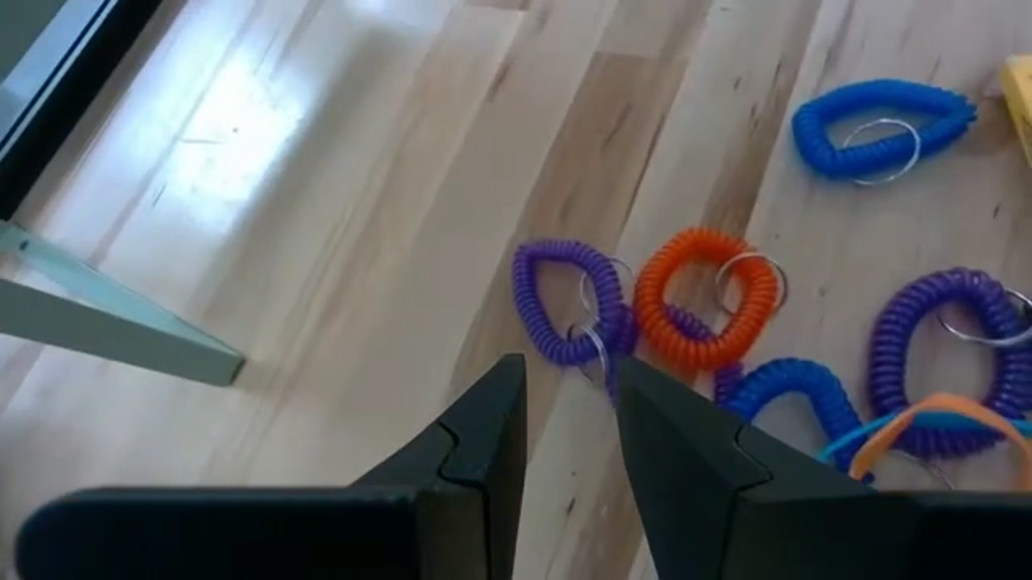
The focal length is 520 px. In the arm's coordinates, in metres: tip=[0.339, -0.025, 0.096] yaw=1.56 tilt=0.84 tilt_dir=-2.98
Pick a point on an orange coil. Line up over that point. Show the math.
Orange coil: at (697, 244)
Spot straight below the gripper: (594, 455)
Offset right in the image ≈ 0.042 m
Offset up in the image ≈ 0.069 m
Image right, in the arm's axes = (cos(yaw), sin(yaw)) = (cos(1.56), sin(1.56)) = (0.011, 1.000)
Image up, in the arm's axes = (-sin(yaw), cos(yaw)) = (-1.000, 0.011)
Move = offset right * image right + offset up * image up = 0.042 * (0.011, 1.000) + 0.069 * (-1.000, 0.011) = (-0.069, 0.043) m
Goal = tip + move = (0.339, -0.025) + (-0.069, 0.043) = (0.270, 0.018) m
Length of the move = sqrt((-0.069)^2 + 0.043^2) = 0.081 m
Lined up before the move (within 0.02 m)? 0.081 >= 0.02, so no
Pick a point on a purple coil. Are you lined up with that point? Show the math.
Purple coil: at (965, 287)
Spot straight below the gripper: (594, 455)
Offset right in the image ≈ 0.120 m
Offset up in the image ≈ 0.043 m
Image right, in the arm's axes = (cos(yaw), sin(yaw)) = (cos(1.56), sin(1.56)) = (0.011, 1.000)
Image up, in the arm's axes = (-sin(yaw), cos(yaw)) = (-1.000, 0.011)
Move = offset right * image right + offset up * image up = 0.120 * (0.011, 1.000) + 0.043 * (-1.000, 0.011) = (-0.042, 0.120) m
Goal = tip + move = (0.339, -0.025) + (-0.042, 0.120) = (0.297, 0.095) m
Length of the move = sqrt((-0.042)^2 + 0.120^2) = 0.127 m
Lined up (within 0.02 m)? 0.127 >= 0.02, so no
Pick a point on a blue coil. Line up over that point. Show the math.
Blue coil: at (855, 161)
Spot straight below the gripper: (594, 455)
Offset right in the image ≈ 0.100 m
Offset up in the image ≈ 0.094 m
Image right, in the arm's axes = (cos(yaw), sin(yaw)) = (cos(1.56), sin(1.56)) = (0.011, 1.000)
Image up, in the arm's axes = (-sin(yaw), cos(yaw)) = (-1.000, 0.011)
Move = offset right * image right + offset up * image up = 0.100 * (0.011, 1.000) + 0.094 * (-1.000, 0.011) = (-0.093, 0.101) m
Goal = tip + move = (0.339, -0.025) + (-0.093, 0.101) = (0.246, 0.076) m
Length of the move = sqrt((-0.093)^2 + 0.101^2) = 0.137 m
Lined up before the move (within 0.02 m)? 0.137 >= 0.02, so no
